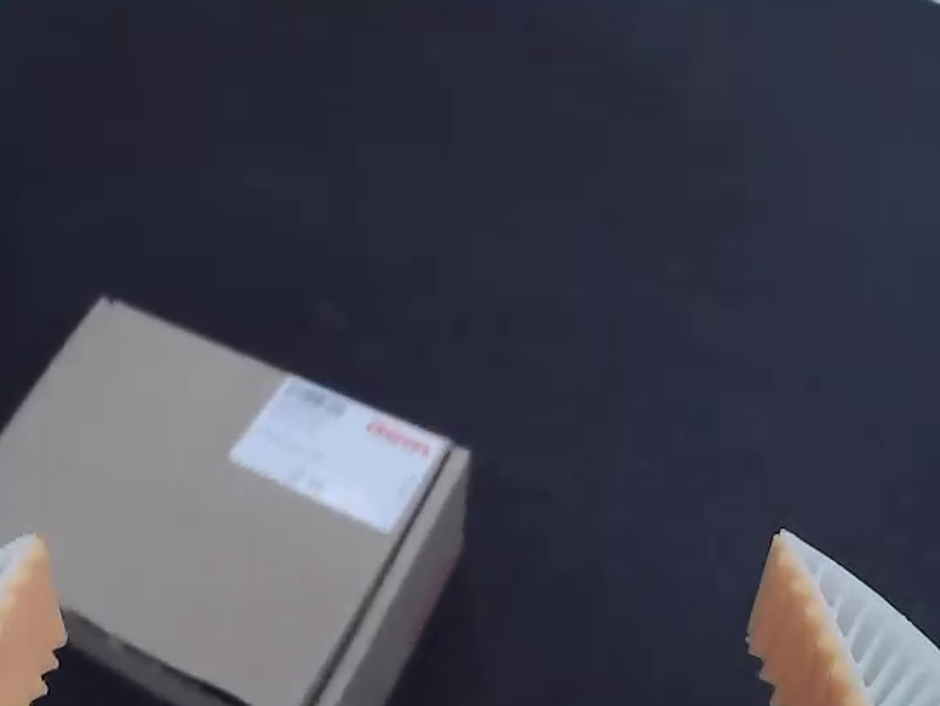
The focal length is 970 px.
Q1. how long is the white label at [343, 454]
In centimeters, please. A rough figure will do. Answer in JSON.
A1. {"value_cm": 7}

